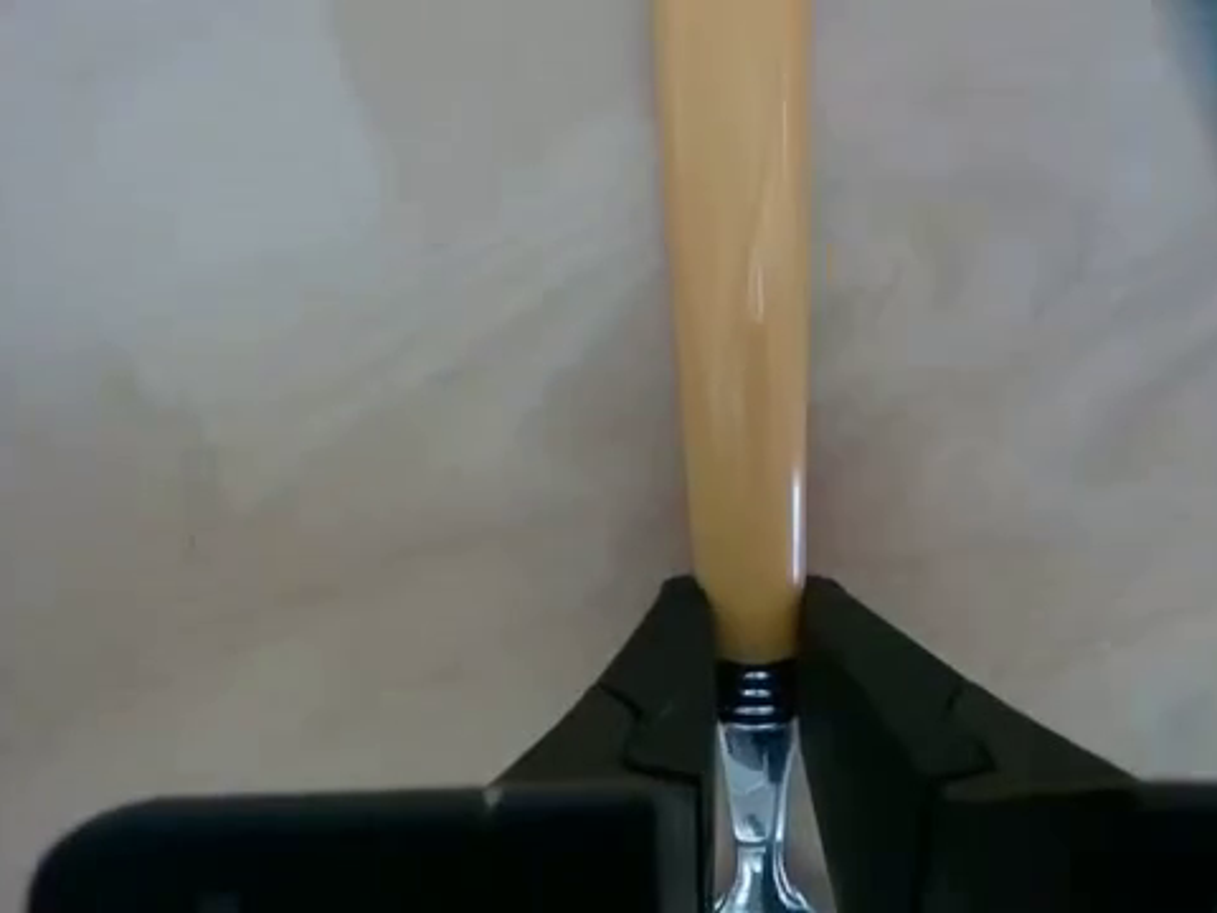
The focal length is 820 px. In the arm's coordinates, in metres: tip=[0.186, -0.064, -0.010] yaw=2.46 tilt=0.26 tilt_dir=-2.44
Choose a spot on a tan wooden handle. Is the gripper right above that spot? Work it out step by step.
Tan wooden handle: at (728, 41)
Going straight down, the gripper lands at: (746, 607)
Gap right in the picture ~ -0.004 m
Gap up in the picture ~ 0.067 m
Picture right, in the arm's axes = (cos(yaw), sin(yaw)) = (cos(2.46), sin(2.46)) = (-0.777, 0.630)
Picture up, in the arm's axes = (-sin(yaw), cos(yaw)) = (-0.630, -0.777)
Move = gap right * picture right + gap up * picture up = -0.004 * (-0.777, 0.630) + 0.067 * (-0.630, -0.777) = (-0.039, -0.055) m
Goal = tip + move = (0.186, -0.064) + (-0.039, -0.055) = (0.147, -0.119) m
Length of the move = sqrt((-0.039)**2 + (-0.055)**2) = 0.067 m
Lined up (within 0.02 m)? 0.067 >= 0.02, so no
